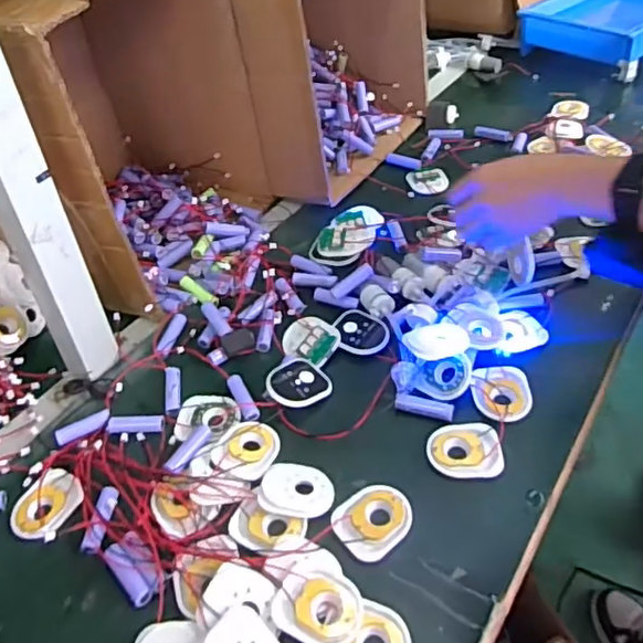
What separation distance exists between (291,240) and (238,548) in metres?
0.371

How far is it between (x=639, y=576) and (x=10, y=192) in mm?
1185

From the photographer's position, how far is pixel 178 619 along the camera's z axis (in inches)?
18.94

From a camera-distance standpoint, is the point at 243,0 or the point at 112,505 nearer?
the point at 112,505

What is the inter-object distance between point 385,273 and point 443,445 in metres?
0.207

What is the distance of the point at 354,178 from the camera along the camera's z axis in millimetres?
828

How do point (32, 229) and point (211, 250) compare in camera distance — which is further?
point (211, 250)

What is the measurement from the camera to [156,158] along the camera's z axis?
2.960 feet

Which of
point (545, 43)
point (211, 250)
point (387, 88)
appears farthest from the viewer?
point (545, 43)

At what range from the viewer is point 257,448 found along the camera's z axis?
1.848 ft

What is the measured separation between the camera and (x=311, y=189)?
788 mm

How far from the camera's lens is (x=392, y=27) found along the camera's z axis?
0.883 meters

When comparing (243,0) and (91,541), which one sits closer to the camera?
(91,541)

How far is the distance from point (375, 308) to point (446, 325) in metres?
0.080

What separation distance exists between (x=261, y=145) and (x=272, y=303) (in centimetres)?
22.5

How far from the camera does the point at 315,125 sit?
28.55 inches

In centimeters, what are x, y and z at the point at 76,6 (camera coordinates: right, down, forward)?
(-20.2, -26.0, 48.6)

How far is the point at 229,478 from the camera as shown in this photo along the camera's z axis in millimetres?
539

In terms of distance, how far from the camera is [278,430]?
0.579 meters

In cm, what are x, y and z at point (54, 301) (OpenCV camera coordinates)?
(-23.7, -2.1, 55.8)

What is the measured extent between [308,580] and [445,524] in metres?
0.111

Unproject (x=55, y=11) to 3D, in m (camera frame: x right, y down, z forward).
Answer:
(-0.214, -0.249, 0.474)

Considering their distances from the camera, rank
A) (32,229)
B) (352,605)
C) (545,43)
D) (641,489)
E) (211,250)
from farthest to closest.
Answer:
(641,489)
(545,43)
(211,250)
(32,229)
(352,605)
